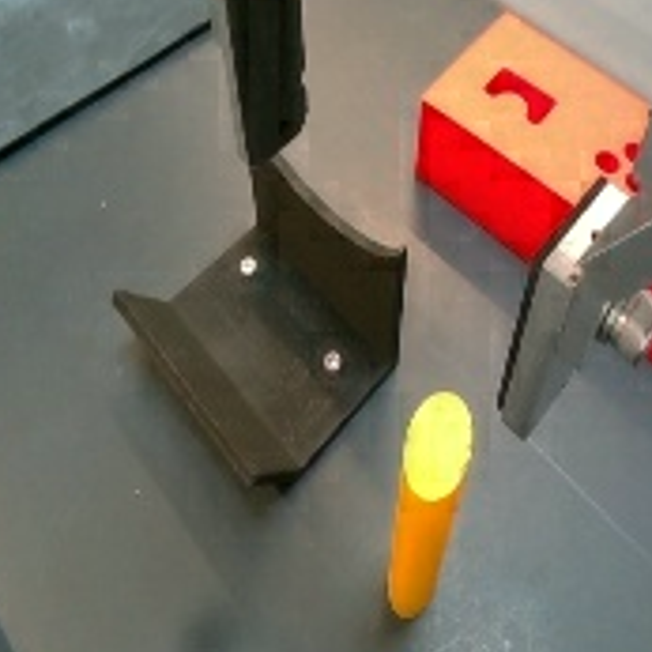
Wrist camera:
The depth of the surface at (435, 295) is 0.36 meters.
Of the surface at (450, 292) and the surface at (133, 521), the one sitting further away is the surface at (450, 292).
The surface at (310, 182) appears at a camera distance of 0.41 meters.
The z-distance from the camera to the surface at (224, 141) is 0.44 meters.
Measured from the camera, the farther of the surface at (390, 442) and the surface at (439, 92) is the surface at (439, 92).
The vector from the surface at (450, 292) to the surface at (390, 442) has a length of 0.09 meters.
Going straight from the surface at (224, 141) to the surface at (133, 521) covers 0.22 meters.
